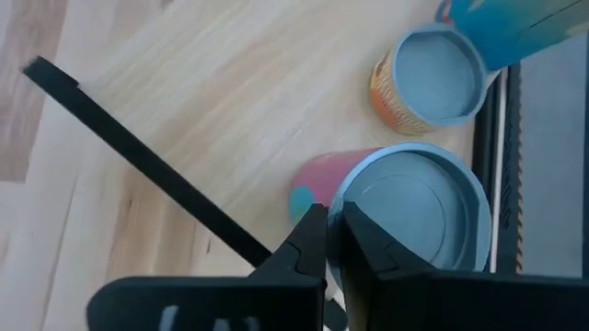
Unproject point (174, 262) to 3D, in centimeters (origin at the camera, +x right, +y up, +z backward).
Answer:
(-12.7, -9.6, -30.3)

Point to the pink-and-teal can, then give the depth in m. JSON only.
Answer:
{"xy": [404, 216], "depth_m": 0.119}

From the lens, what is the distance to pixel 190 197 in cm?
14.9

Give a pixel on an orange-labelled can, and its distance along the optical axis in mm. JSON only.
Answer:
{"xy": [425, 78], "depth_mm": 183}

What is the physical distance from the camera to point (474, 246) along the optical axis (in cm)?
11.8

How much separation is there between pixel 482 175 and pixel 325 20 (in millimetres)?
276

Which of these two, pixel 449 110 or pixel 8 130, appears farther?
pixel 8 130

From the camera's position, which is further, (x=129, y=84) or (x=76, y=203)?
(x=76, y=203)

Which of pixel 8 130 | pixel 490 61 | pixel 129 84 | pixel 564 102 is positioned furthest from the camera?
pixel 564 102

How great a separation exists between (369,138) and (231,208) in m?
0.095

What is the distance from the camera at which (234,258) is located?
1.028 ft

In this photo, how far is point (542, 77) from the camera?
1.330m

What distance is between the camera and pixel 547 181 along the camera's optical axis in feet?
4.273

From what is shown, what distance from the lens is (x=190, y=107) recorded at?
17.2cm

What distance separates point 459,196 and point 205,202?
0.117 meters

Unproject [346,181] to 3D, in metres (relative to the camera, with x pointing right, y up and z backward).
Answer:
(0.016, -0.005, -0.102)

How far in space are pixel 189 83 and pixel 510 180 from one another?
367 millimetres

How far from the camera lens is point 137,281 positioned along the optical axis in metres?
0.035

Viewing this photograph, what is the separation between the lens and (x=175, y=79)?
0.171 meters
